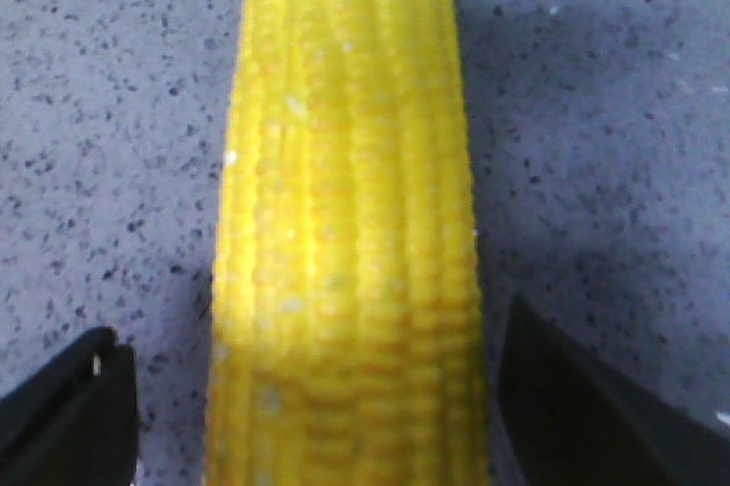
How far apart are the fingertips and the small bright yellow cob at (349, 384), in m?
0.012
